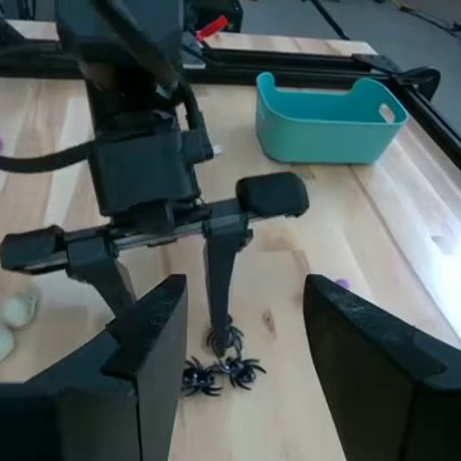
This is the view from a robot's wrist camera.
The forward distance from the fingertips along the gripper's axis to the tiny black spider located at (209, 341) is 14.7 cm.
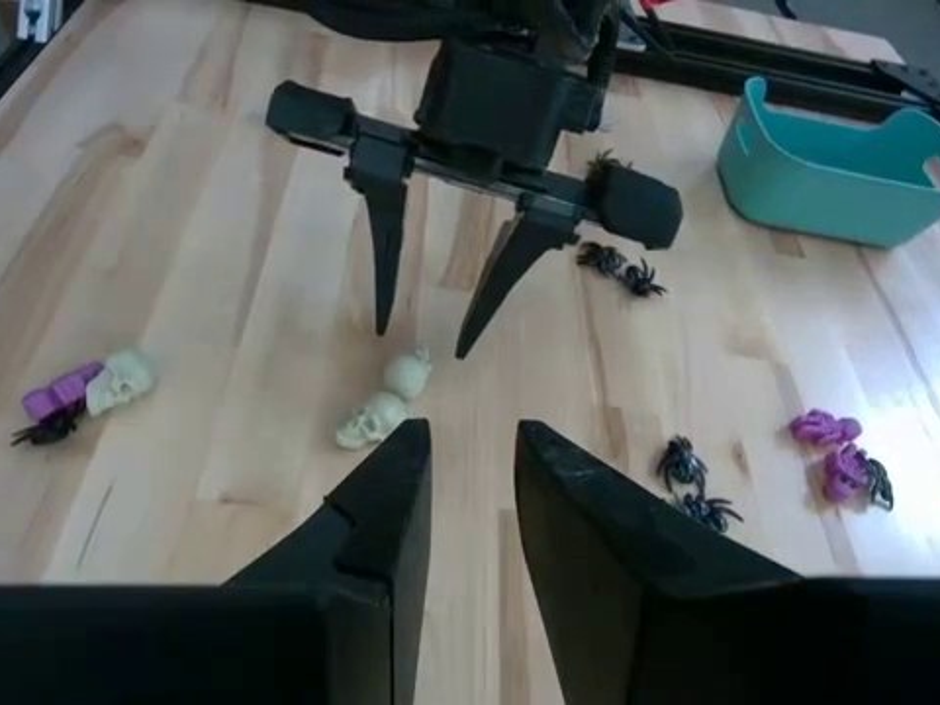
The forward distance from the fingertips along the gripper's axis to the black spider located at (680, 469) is 17.4 cm.
